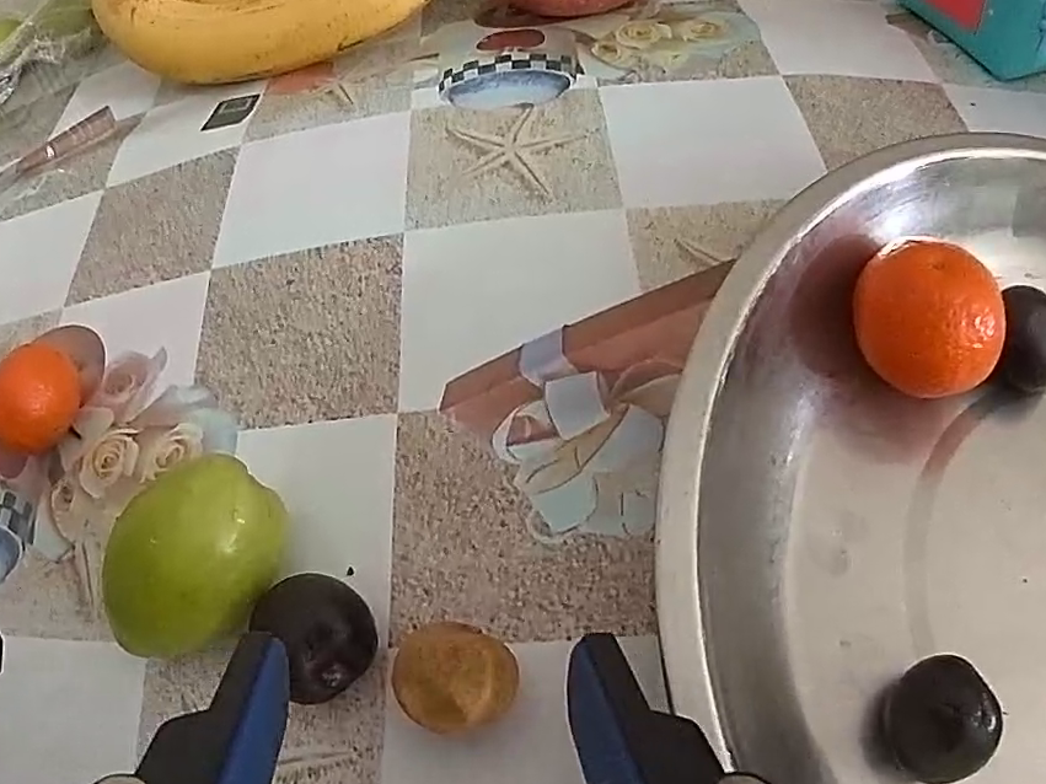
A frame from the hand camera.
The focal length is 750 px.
To set a cup down right next to the steel bowl near column 843, row 532, which side of the image should it go on, left or right?
Answer:
Right
If the small brown fruit near column 455, row 676 drifted to the left in the image, would it gain clearance from the dark plum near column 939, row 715?
Answer:
Yes
Wiping the photo from its right edge toward its left edge, which gets reached sooner, the small brown fruit near column 455, row 676 or the dark plum?
Answer:
The dark plum
Hit the steel bowl near column 843, row 532 from its right side, as seen in the image: would it move toward the picture's middle?
Answer:
Yes
